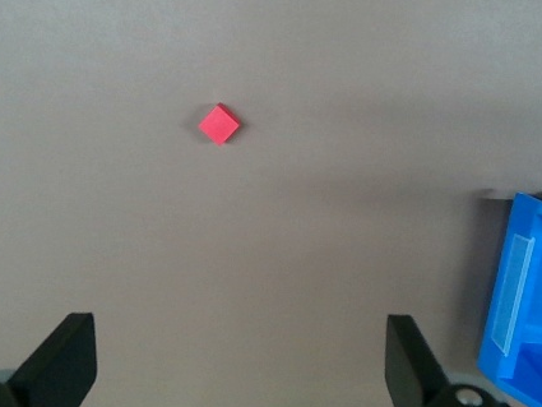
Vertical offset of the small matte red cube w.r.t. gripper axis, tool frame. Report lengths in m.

Up: 0.065 metres

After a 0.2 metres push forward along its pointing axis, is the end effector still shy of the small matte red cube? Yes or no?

Yes

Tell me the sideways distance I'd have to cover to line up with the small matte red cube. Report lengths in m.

Left: 0.054 metres

